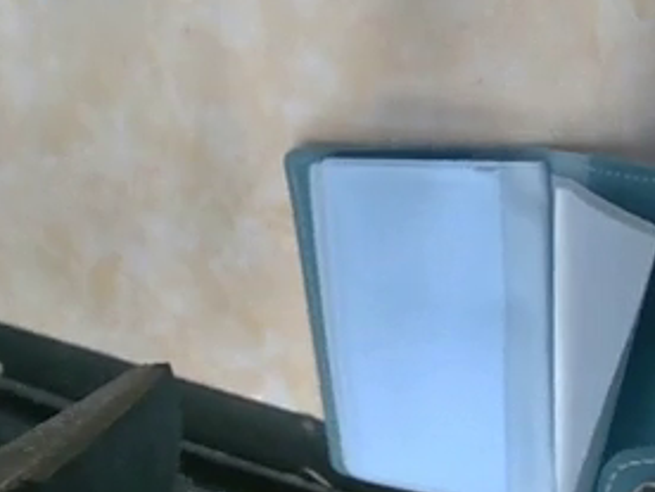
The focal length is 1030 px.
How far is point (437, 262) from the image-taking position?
0.27 m

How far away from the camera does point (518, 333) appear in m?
0.26

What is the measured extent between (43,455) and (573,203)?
15.9 centimetres

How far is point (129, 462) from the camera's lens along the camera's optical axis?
11.7 cm

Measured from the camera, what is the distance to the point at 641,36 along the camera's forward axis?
0.23 m

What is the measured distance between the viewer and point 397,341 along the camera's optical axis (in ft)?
0.93

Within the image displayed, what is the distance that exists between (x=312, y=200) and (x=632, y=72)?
0.321 feet

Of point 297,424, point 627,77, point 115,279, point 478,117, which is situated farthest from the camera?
point 115,279

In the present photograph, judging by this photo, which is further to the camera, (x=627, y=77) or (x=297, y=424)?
(x=297, y=424)

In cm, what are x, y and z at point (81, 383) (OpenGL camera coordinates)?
(-9.2, -5.3, -40.6)

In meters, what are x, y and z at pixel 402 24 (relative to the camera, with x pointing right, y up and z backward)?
(0.020, 0.058, -0.271)

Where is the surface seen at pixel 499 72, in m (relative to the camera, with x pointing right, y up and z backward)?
(0.044, 0.044, -0.258)

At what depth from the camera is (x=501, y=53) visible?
0.26 metres

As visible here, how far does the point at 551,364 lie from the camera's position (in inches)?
10.17

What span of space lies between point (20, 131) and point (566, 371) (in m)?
0.22

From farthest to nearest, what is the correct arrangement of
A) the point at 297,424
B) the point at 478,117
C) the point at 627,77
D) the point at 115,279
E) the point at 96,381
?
the point at 96,381 → the point at 115,279 → the point at 297,424 → the point at 478,117 → the point at 627,77

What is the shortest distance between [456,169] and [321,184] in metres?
0.04

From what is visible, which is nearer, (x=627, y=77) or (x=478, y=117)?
(x=627, y=77)

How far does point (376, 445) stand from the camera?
297 mm

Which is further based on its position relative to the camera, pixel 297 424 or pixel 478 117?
pixel 297 424

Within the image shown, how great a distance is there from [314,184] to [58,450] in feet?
0.60

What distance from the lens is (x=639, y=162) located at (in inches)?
9.47

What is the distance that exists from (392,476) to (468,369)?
4.5 centimetres
